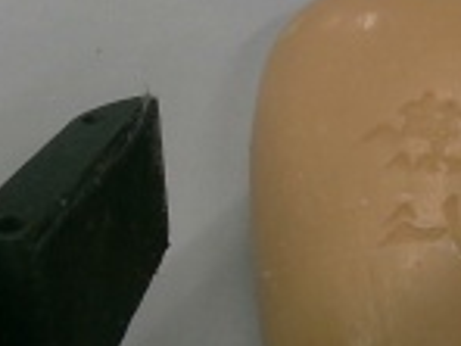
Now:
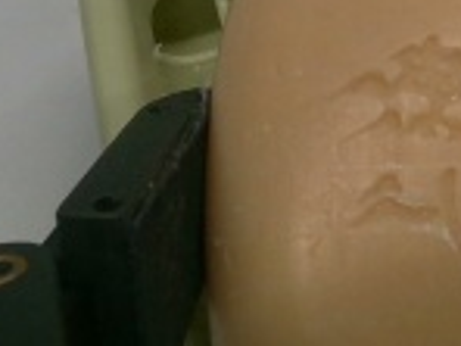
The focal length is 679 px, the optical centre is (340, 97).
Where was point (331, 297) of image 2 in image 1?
moved
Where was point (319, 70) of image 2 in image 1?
moved
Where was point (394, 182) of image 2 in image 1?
moved
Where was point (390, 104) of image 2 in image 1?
moved
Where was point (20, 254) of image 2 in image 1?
on the gripper
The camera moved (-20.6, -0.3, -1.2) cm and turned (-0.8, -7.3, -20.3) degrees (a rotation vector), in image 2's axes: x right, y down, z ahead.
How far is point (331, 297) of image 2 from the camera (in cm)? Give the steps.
In image 1: it moved, so can't triangulate
Depth ≈ 7.1 cm
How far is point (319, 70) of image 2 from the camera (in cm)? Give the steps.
In image 1: it moved, so can't triangulate
Depth ≈ 7.9 cm
